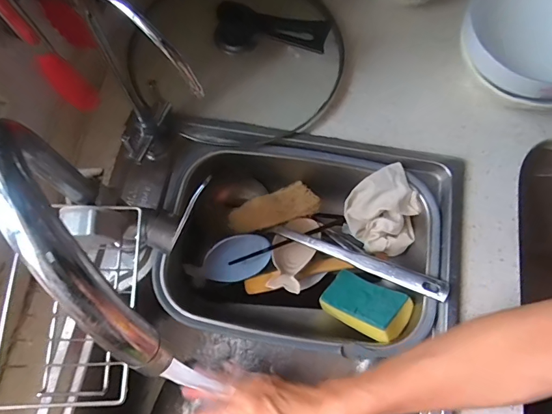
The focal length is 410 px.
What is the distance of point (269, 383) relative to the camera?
1.370 ft

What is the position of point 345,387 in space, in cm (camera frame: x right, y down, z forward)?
(6.7, 17.4, 39.5)

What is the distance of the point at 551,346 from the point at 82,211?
0.407 meters

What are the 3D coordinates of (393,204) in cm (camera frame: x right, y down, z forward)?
(15.5, -0.4, 54.3)

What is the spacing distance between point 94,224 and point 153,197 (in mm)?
168

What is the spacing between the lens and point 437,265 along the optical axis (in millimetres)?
506

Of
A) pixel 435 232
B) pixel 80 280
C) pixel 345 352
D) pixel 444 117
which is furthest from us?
pixel 444 117

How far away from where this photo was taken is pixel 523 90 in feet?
1.640

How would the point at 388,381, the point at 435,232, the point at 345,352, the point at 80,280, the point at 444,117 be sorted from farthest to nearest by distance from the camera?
the point at 444,117, the point at 435,232, the point at 345,352, the point at 388,381, the point at 80,280

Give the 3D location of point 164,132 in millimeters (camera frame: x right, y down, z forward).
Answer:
(-147, -98, 543)

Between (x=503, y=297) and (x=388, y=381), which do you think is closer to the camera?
(x=388, y=381)

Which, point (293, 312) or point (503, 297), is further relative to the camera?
point (293, 312)

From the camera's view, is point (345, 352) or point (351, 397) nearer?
point (351, 397)

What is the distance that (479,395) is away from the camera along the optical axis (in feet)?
1.194

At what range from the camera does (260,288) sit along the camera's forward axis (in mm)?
573

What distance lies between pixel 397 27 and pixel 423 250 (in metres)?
0.387

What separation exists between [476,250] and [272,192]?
29.1 cm

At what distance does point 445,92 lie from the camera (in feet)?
1.969

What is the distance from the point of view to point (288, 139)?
0.556 meters

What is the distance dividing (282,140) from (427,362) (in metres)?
0.322

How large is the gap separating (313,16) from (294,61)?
10.4 centimetres

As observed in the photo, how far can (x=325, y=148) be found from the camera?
0.559m

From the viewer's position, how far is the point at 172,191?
54.5cm
